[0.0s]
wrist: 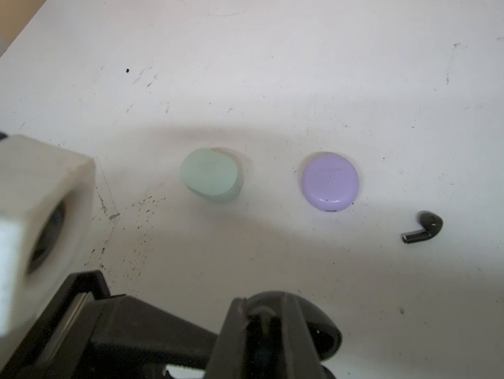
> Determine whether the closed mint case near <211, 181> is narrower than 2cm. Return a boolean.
False
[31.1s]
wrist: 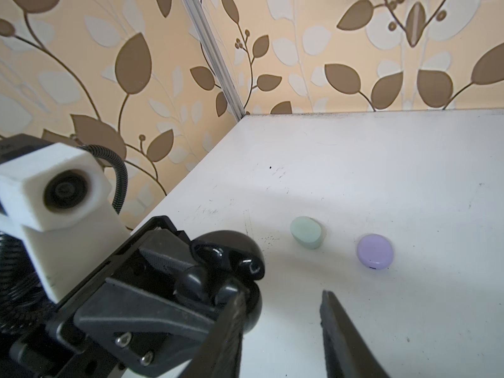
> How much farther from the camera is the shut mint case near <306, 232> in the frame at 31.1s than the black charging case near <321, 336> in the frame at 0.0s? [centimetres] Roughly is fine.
25
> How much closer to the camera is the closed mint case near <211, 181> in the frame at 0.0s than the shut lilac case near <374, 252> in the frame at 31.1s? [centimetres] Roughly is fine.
6
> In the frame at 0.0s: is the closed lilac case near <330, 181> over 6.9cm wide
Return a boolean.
False
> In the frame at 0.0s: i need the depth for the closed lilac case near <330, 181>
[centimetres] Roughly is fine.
23
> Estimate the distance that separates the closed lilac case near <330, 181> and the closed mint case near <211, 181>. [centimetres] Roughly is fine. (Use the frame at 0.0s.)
10
